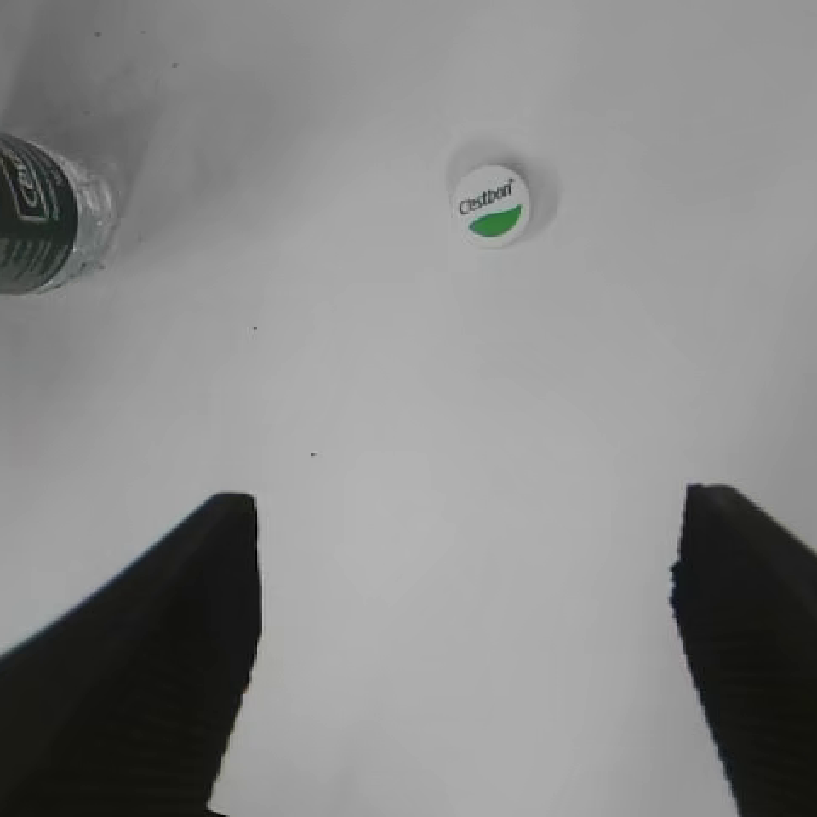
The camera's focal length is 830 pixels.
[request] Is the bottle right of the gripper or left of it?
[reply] Easy: left.
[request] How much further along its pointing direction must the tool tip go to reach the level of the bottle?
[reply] Still 18 centimeters.
